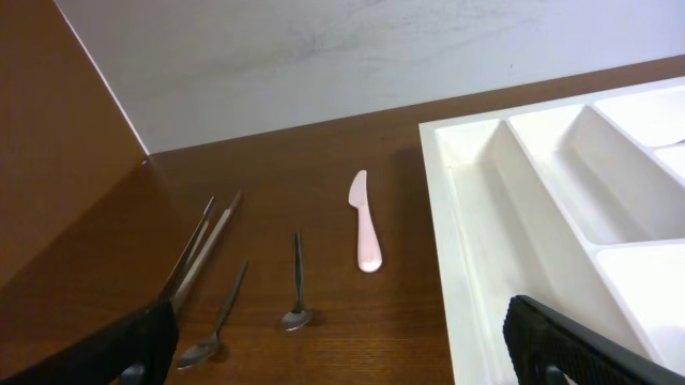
How far should the hand move laterally to line up with the large metal spoon at (206,349)?
=> Left by 11.2 centimetres
How much left-right adjustment before the fingers are lined up with the pale plastic knife at (369,258)?
=> Right by 2.4 centimetres
Which vertical adjustment, up or down in the camera picture, aims the jaws straight at the large metal spoon at (206,349)?
=> Down
fingertips to the large metal spoon at (206,349), forward component along the gripper's axis only?
=> 12.7 centimetres
